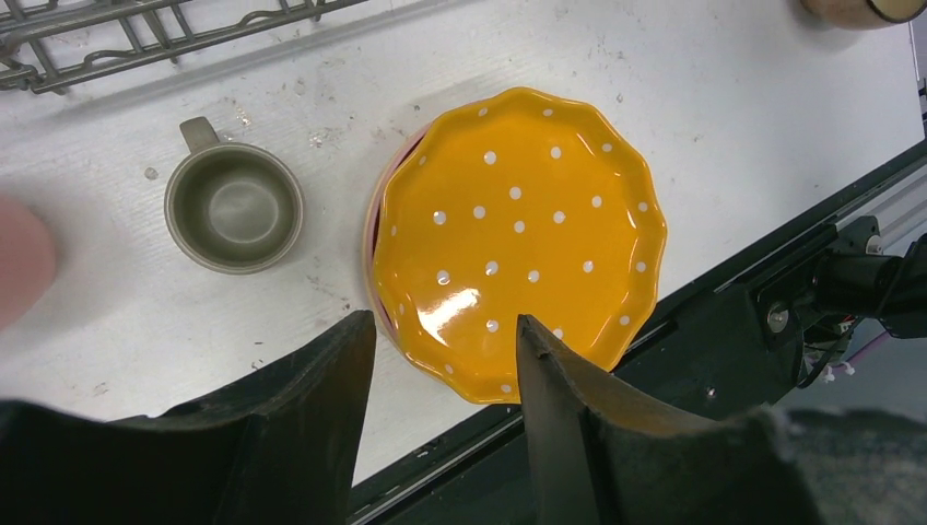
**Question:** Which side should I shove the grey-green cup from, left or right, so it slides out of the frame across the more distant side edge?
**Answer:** Left.

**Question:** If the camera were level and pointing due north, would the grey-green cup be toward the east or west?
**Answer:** West.

